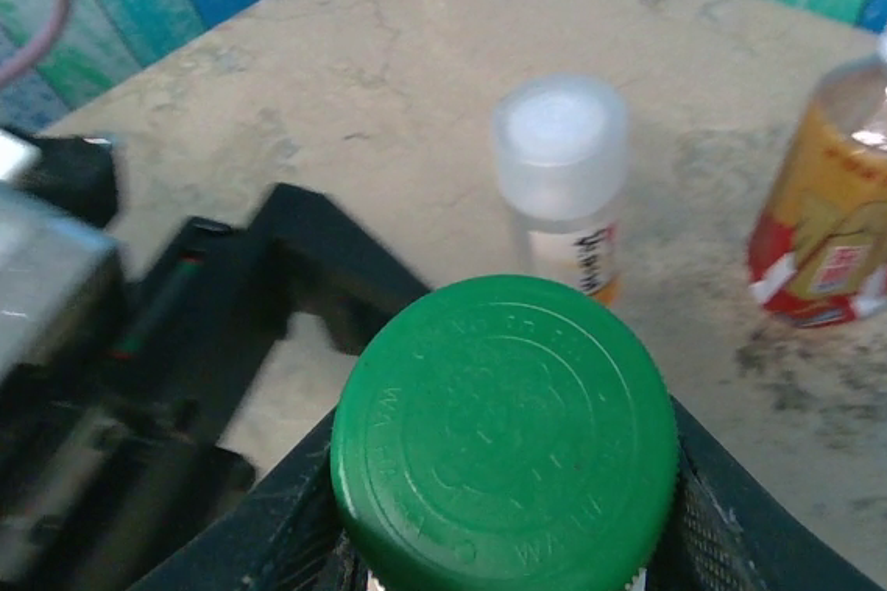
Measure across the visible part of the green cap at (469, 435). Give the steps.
True size: about 4.0 cm
Edges: (332, 435), (677, 435)
Apparent size = 677 - 332 = 345 px
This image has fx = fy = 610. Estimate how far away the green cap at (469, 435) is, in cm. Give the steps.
Distance = focal length * true size / apparent size = 610 * 4.0 / 345 = 7.1 cm
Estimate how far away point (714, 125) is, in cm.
45.0
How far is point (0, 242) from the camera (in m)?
0.087
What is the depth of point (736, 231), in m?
0.390
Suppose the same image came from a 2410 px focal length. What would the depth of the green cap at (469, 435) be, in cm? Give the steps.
Distance = focal length * true size / apparent size = 2410 * 4.0 / 345 = 27.9 cm
